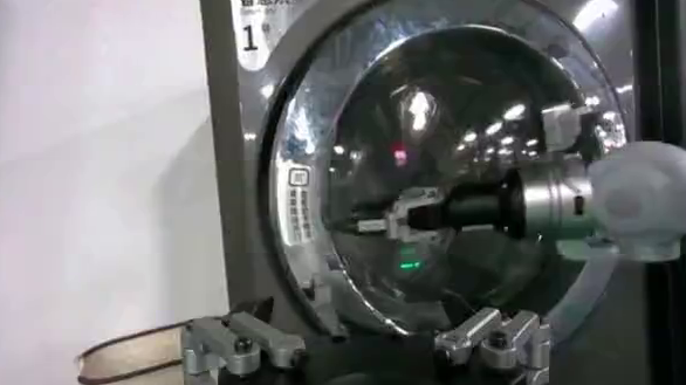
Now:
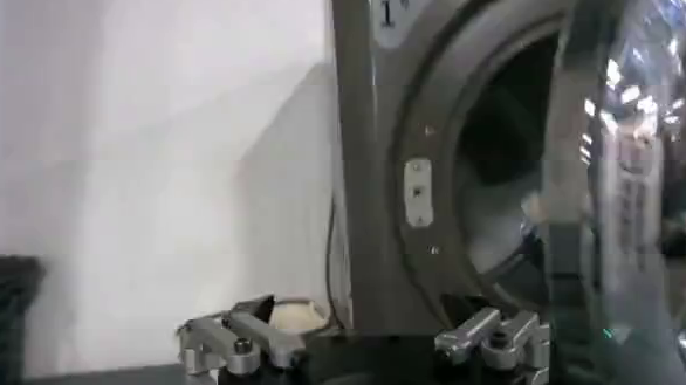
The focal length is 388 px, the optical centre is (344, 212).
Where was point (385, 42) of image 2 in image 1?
[249, 65]
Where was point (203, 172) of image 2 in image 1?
[119, 190]
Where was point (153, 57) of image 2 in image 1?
[64, 74]
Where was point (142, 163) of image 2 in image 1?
[52, 181]
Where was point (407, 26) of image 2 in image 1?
[269, 49]
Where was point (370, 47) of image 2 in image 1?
[236, 68]
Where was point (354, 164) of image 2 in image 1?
[226, 177]
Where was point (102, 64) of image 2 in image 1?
[5, 80]
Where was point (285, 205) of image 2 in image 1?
[206, 220]
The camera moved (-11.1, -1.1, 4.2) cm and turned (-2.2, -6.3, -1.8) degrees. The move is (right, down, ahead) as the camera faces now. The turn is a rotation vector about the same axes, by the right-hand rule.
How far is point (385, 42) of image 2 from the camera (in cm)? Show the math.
Same point in image 1: (249, 65)
Lens distortion: small
Without the rotation = (249, 65) rotated by (2.2, 6.3, 1.8) degrees = (297, 49)
Shift in x = 297 - 385 = -88 px
Pixels from centre = 297 - 344 = -47 px
Depth = (focal length * move right - pixels from centre * move ahead) / shift = (388 * (-11.1) - (-47) * 4.2) / (-88) = (-4306.8 - (-197.4)) / (-88) = -4109.4 / (-88) = 46.7 cm
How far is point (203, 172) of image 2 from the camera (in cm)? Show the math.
Same point in image 1: (119, 190)
Lens distortion: small
Without the rotation = (119, 190) rotated by (2.2, 6.3, 1.8) degrees = (173, 171)
Shift in x = 173 - 203 = -30 px
Pixels from centre = 173 - 344 = -171 px
Depth = (focal length * move right - pixels from centre * move ahead) / shift = (388 * (-11.1) - (-171) * 4.2) / (-30) = (-4306.8 - (-718.2)) / (-30) = -3588.6 / (-30) = 119.6 cm
